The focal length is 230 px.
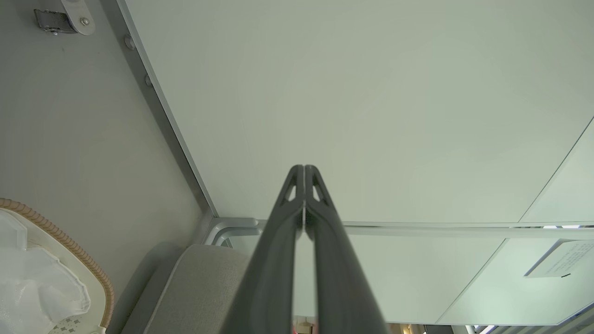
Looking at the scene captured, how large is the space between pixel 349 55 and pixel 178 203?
72.5cm

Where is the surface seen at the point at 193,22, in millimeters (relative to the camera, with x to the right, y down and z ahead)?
(-235, -299, 492)

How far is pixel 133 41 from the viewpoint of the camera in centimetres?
52.7

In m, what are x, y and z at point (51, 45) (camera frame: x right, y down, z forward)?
(-0.476, -0.214, 0.399)

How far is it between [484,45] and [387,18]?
21.1 cm

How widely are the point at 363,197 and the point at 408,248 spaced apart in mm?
354

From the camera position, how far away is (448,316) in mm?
1326

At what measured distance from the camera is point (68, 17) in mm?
372

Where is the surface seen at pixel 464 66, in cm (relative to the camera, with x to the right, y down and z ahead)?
(36.0, -19.9, 48.5)

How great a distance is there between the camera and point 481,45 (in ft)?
1.492

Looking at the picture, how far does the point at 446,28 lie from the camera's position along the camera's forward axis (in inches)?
17.54

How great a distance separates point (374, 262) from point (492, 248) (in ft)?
1.522

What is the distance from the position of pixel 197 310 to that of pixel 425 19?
798 millimetres

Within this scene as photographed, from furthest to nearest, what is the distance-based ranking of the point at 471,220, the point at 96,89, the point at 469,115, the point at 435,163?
the point at 471,220 → the point at 435,163 → the point at 469,115 → the point at 96,89

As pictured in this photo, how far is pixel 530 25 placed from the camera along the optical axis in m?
0.421

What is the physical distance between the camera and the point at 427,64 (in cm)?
49.1

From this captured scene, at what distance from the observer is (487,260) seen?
0.925 m

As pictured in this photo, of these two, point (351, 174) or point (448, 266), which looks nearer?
point (351, 174)

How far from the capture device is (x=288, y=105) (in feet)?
1.947

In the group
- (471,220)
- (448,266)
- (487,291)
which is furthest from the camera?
(487,291)

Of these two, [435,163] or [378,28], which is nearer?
[378,28]

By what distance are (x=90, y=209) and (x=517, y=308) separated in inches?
78.58

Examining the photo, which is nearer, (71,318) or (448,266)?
(71,318)
